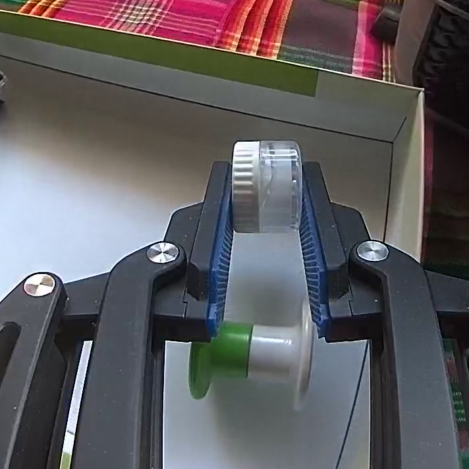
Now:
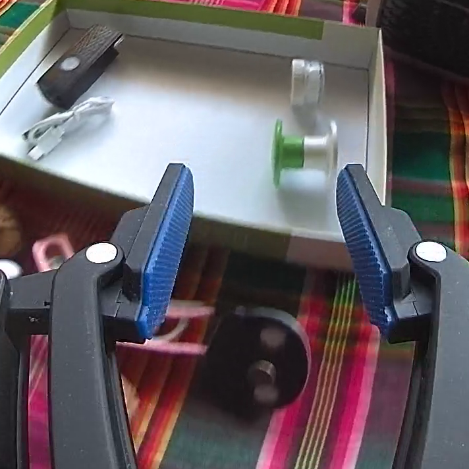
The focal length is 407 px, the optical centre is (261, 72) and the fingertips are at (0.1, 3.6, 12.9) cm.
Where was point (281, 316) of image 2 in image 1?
out of view
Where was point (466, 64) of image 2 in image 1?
out of view
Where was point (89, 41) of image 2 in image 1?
out of view
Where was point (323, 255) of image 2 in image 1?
out of view
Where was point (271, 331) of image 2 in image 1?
out of view
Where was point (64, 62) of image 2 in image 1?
out of view
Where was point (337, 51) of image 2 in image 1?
[340, 114]
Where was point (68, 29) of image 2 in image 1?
out of view
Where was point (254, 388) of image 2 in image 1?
out of view
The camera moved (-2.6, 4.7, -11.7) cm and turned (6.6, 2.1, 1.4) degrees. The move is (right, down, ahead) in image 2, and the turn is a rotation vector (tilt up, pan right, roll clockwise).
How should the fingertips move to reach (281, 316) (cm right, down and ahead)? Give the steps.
Match in image 1: out of view, so can't triangulate
Estimated depth: about 13.3 cm
Right of the camera: about 0.8 cm
Down from the camera: about 9.2 cm
Offset = (right, down, depth) - fingertips = (0.8, 9.2, 13.3) - (0.1, 3.6, 12.9) = (0.7, 5.6, 0.4) cm
Between the fingers? no
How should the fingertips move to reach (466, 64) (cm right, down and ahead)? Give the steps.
Match in image 1: out of view, so can't triangulate
Estimated depth: about 24.2 cm
Right of the camera: about 13.4 cm
Down from the camera: about -0.5 cm
Offset = (right, down, depth) - fingertips = (13.4, -0.5, 24.2) - (0.1, 3.6, 12.9) = (13.3, -4.1, 11.3) cm
Between the fingers? no
